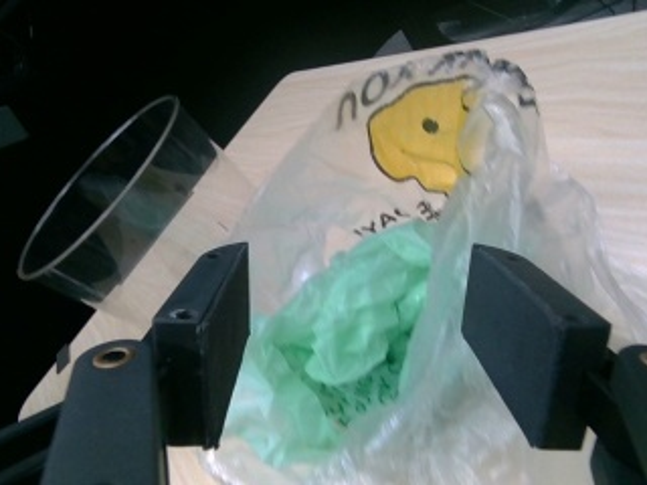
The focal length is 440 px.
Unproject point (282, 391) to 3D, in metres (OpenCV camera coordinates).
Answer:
(-0.020, 0.071, 0.210)

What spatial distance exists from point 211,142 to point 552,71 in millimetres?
261

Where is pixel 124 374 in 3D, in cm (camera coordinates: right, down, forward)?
(-2.9, 1.9, 6.3)

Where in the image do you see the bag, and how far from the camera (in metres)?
(362, 304), 0.207 metres

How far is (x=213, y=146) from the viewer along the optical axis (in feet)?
1.043

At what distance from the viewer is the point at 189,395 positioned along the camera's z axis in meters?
0.072

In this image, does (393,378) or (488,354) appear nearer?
(488,354)

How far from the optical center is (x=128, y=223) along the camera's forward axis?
0.258m

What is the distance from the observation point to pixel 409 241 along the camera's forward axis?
21.3 cm

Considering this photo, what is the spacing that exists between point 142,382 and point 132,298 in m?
0.243

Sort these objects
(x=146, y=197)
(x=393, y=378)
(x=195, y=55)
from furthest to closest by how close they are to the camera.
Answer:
1. (x=195, y=55)
2. (x=146, y=197)
3. (x=393, y=378)

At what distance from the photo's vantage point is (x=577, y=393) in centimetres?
7.3

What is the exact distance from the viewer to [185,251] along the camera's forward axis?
0.285 meters

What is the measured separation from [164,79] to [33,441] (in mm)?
1229

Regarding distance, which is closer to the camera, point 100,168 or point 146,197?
point 146,197

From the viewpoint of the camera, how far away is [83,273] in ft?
0.856

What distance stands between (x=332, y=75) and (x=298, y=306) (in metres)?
0.432

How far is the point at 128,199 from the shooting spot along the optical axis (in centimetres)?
25.3
